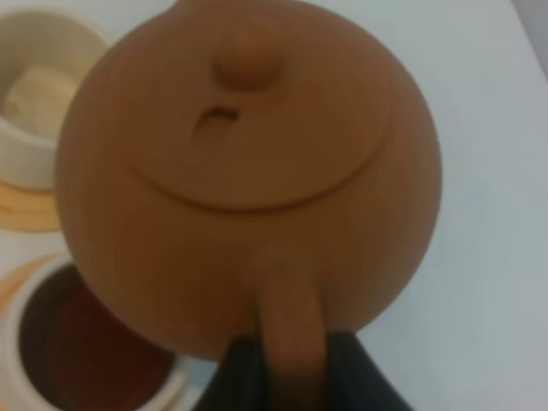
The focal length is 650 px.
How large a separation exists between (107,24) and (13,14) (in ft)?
0.244

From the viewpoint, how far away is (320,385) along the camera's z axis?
10.1 centimetres

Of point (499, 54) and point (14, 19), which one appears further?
point (499, 54)

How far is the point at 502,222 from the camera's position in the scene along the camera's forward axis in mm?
359

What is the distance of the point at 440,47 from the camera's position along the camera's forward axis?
1.291 feet

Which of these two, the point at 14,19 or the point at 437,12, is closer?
the point at 14,19

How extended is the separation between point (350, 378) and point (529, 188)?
1.040ft

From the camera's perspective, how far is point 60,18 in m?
0.224

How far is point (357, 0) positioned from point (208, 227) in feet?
0.930

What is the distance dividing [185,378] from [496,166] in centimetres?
24.8

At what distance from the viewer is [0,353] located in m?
0.175

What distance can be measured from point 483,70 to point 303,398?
1.142 ft

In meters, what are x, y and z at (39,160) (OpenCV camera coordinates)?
(-0.075, -0.014, 0.210)

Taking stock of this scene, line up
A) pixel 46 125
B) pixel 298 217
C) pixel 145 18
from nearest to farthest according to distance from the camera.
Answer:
pixel 298 217 → pixel 46 125 → pixel 145 18

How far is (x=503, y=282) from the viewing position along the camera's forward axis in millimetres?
341

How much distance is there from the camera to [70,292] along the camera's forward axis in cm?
20.8

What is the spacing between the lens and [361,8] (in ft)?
1.227

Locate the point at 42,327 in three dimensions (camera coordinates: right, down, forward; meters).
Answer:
(-0.071, 0.037, 0.202)

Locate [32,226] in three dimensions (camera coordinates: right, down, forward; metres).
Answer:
(-0.085, 0.007, 0.232)

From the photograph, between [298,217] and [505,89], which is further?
[505,89]

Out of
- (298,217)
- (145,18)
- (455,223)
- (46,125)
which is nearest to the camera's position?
(298,217)

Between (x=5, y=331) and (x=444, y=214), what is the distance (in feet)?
0.756

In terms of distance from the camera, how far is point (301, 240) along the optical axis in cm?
12.8
